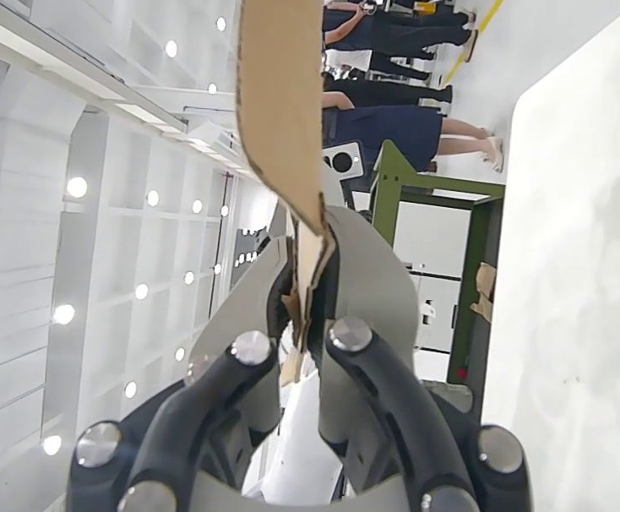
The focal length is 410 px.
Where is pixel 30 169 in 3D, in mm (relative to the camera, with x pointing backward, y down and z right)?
(-3878, -845, -2755)

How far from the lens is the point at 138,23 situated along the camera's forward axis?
440.4 centimetres

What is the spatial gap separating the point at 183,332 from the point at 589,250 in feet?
21.654

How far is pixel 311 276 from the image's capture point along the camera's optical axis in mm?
108

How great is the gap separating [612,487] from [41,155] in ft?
15.878

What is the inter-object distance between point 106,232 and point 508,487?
17.255 ft

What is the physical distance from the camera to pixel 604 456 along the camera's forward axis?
0.314 meters

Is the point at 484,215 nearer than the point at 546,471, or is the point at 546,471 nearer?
the point at 546,471

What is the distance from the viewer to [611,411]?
1.019 ft

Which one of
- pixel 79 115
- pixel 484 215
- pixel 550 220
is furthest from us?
pixel 79 115

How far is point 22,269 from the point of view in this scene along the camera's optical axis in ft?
12.833

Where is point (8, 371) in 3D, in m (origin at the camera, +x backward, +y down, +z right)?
(-3.831, 1.105, -2.890)

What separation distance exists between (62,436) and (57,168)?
292.2 centimetres

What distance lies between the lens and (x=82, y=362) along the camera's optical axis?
445.1 cm

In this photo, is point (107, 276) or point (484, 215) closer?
point (484, 215)

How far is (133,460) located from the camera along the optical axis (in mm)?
72

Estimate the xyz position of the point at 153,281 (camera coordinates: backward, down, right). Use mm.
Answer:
(-5707, 364, -2231)

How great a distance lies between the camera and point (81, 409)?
4.646m

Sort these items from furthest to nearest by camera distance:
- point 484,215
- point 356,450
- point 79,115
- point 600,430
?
point 79,115 > point 484,215 > point 600,430 > point 356,450

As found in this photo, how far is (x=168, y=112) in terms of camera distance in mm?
4771

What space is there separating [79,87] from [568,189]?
4584 millimetres

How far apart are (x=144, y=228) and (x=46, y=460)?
2.816 meters
